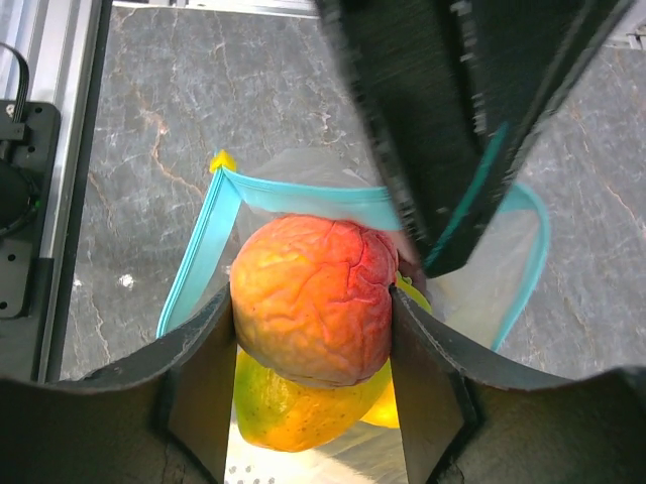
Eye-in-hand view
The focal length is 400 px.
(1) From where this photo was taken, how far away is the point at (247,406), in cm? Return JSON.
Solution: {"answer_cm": 15.3}
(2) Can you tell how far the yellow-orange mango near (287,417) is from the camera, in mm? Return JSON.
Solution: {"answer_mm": 149}
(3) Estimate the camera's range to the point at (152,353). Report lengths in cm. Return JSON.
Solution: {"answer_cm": 8.6}
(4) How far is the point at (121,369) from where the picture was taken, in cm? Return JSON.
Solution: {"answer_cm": 7.6}
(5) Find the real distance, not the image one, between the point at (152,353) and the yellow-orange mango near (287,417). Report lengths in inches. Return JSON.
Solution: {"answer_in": 3.1}
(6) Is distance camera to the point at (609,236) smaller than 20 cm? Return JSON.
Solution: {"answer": false}
